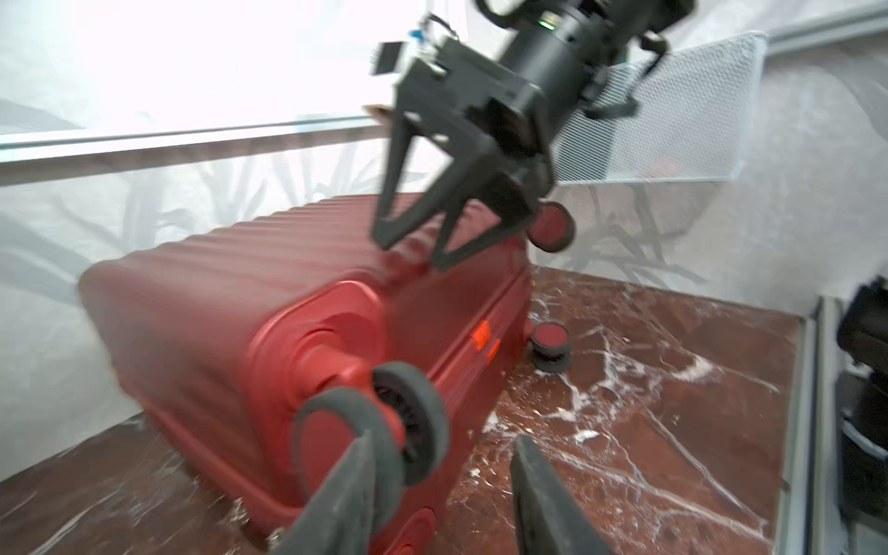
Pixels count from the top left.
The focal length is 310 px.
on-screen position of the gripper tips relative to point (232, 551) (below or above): Above.
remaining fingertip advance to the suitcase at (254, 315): 7 centimeters.
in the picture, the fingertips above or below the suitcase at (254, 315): Below.
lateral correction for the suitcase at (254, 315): Left.
